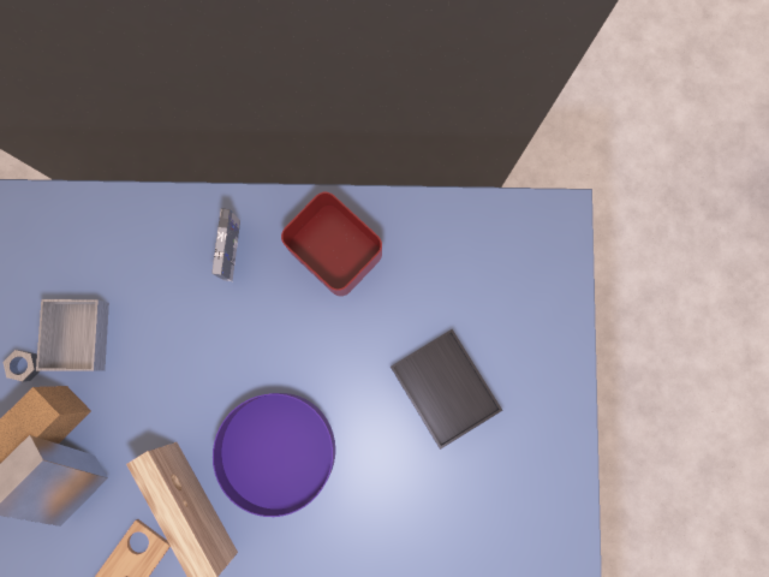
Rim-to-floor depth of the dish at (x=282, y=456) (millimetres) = 36 mm
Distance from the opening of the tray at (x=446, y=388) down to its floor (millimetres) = 12 mm
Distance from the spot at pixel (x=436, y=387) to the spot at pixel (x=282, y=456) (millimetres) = 191 mm
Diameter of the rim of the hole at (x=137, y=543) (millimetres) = 24 mm
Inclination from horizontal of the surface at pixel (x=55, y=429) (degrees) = 90°
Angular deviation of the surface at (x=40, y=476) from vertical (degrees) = 27°
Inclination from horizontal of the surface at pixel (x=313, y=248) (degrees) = 0°
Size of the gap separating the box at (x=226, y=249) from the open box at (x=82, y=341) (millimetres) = 137 mm
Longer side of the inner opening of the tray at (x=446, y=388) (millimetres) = 102 mm
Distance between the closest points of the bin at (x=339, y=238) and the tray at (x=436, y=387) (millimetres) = 98 mm
